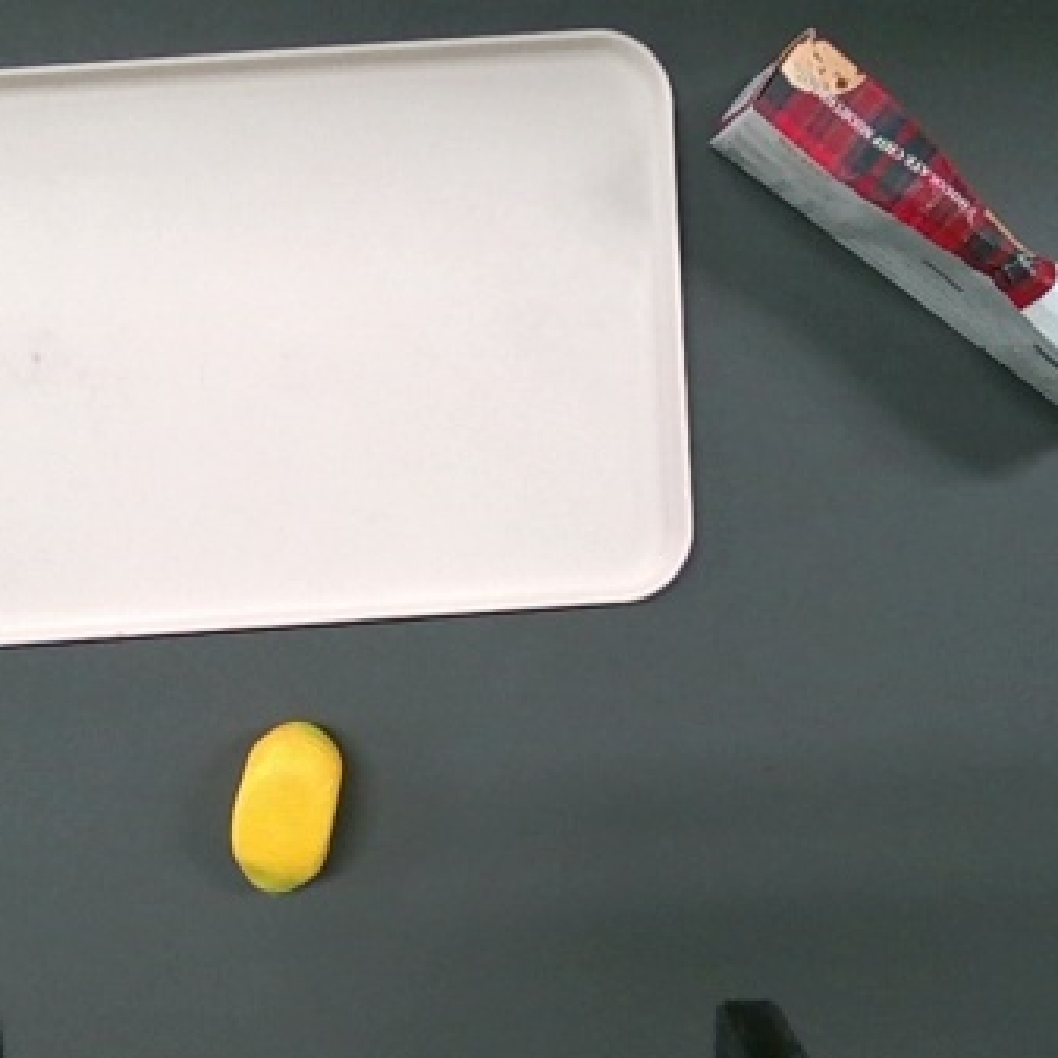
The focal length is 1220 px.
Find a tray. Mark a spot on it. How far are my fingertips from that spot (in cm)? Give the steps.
Where the fingertips would meet: pixel (348, 1009), depth ≈ 16.3 cm
Tray: pixel (277, 324), depth ≈ 58.7 cm
Ahead = object depth − fingertip depth = 58.7 − 16.3 = 42.4 cm
Right of the fingertips ≈ -6.6 cm
Down from the fingertips ≈ -19.4 cm
Total distance = √(ahead² + right² + down²) = √(42.4² + (-6.6)² + (-19.4)²) = 47.1 cm
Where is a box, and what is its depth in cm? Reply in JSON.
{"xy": [962, 227], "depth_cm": 49.8}
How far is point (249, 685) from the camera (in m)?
0.60
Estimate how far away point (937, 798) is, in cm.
60.8
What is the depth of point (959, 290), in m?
0.53
